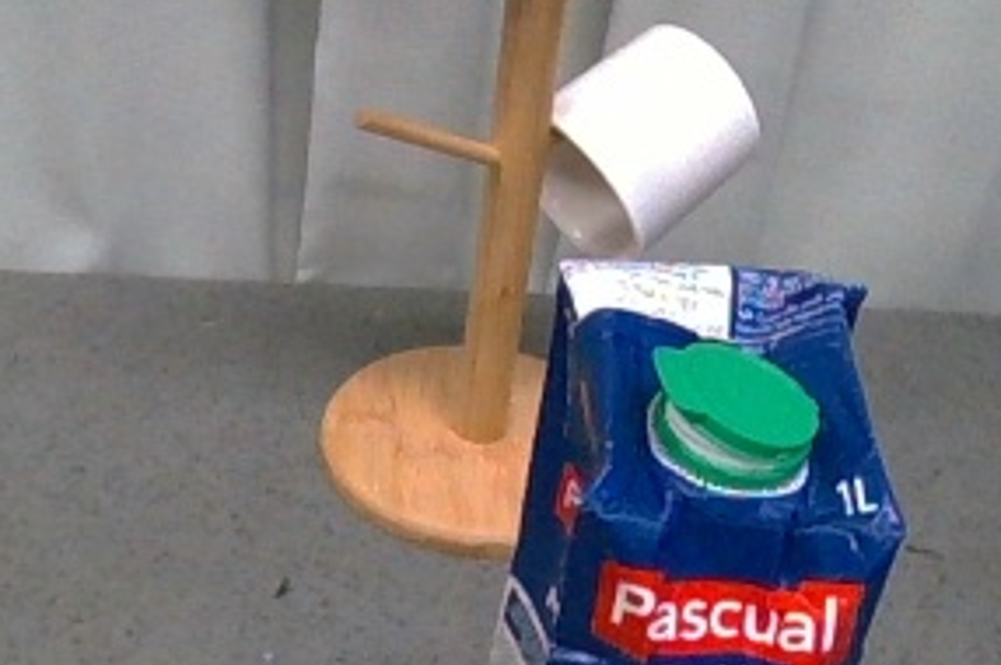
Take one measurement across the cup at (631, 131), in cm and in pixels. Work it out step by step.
Physical size ≈ 6.2 cm
Edge pixels: (584, 74), (691, 204)
Size in pixels = sqrt((691 - 584)^2 + (204 - 74)^2) = 168 px
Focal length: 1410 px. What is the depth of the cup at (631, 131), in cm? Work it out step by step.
Depth = focal length * physical size / size in pixels = 1410 * 6.2 / 168 = 52.0 cm
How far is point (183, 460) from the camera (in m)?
0.577
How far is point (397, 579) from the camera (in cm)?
52.3
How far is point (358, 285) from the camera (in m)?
0.700
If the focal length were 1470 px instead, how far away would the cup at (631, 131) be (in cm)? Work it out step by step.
Depth = focal length * physical size / size in pixels = 1470 * 6.2 / 168 = 54.2 cm
